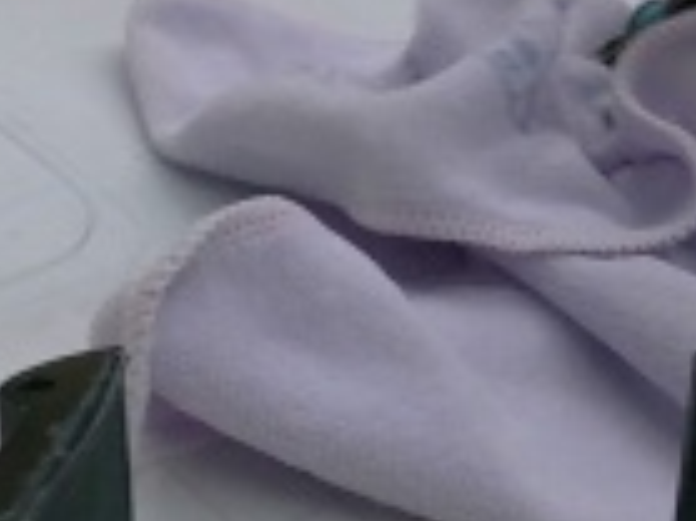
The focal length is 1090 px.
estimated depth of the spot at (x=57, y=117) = 281 mm
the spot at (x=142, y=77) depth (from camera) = 290 mm
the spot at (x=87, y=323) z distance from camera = 211 mm
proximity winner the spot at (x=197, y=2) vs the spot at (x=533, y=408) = the spot at (x=533, y=408)
